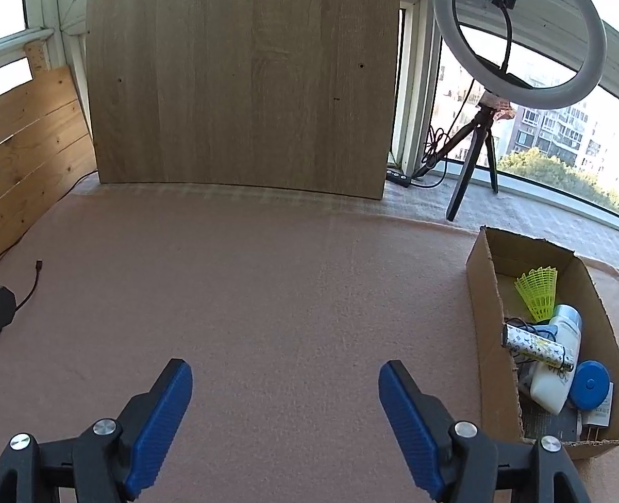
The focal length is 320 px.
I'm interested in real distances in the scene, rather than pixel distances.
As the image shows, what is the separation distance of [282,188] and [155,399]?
18.05 inches

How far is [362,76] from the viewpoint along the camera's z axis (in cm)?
40.6

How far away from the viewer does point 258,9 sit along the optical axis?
36.8cm

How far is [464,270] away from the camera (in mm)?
376

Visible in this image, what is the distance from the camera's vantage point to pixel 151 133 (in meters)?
0.49

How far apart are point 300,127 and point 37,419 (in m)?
0.51

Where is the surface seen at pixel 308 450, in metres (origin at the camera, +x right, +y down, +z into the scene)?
(0.002, 0.155, 0.214)

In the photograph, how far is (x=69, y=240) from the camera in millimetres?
405

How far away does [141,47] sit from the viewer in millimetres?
407

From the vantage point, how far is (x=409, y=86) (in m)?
0.47

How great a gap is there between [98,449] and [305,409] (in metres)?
0.21

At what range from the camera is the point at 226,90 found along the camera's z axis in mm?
440

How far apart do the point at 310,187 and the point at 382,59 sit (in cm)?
23.5

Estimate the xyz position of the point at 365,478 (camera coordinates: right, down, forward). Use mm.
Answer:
(47, 172, 196)

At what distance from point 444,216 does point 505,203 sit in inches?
7.13

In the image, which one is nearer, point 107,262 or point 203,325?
point 203,325

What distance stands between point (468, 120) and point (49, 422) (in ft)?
2.36

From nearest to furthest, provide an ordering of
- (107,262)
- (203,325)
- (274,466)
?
(274,466), (203,325), (107,262)

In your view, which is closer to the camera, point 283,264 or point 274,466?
point 274,466

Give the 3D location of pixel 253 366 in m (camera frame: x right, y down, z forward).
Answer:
(-0.050, 0.103, 0.271)

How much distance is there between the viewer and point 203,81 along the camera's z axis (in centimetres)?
43.6

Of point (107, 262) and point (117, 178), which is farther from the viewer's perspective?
point (117, 178)

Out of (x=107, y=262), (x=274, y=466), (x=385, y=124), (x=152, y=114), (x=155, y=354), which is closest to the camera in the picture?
(x=274, y=466)
